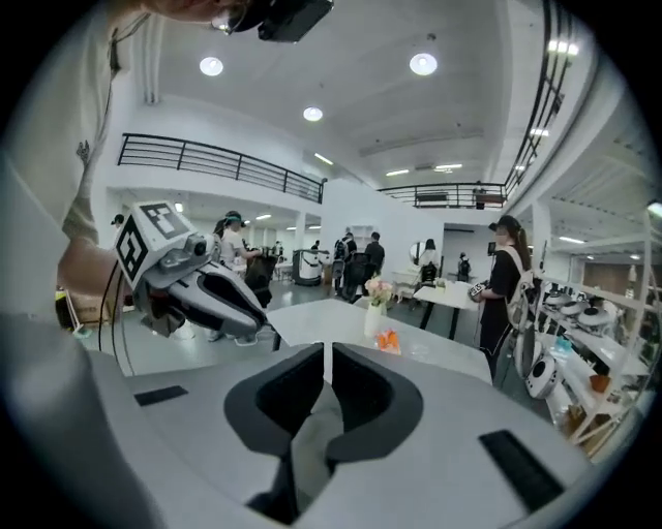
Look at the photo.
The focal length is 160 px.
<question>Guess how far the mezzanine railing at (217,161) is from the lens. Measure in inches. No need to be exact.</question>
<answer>It's 109 in away.</answer>
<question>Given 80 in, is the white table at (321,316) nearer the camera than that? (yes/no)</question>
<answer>yes</answer>
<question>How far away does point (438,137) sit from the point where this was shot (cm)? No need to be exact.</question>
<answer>Depth: 397 cm.</answer>
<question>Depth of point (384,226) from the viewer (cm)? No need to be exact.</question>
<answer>Approximately 387 cm.</answer>
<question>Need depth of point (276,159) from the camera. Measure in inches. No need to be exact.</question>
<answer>Its depth is about 168 in.</answer>
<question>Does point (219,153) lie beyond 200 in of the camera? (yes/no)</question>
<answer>no</answer>
